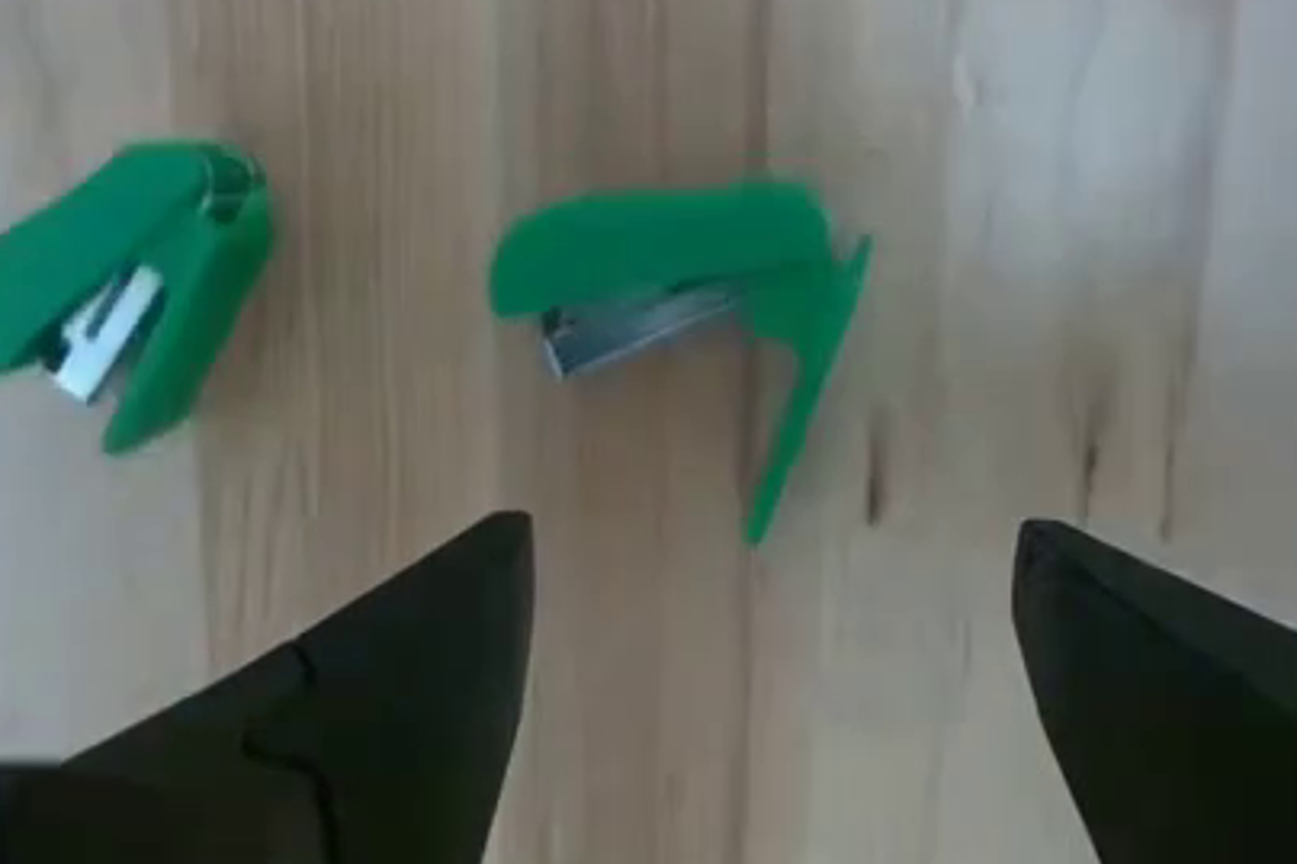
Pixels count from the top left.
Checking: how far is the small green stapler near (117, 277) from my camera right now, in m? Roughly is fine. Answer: 0.13 m
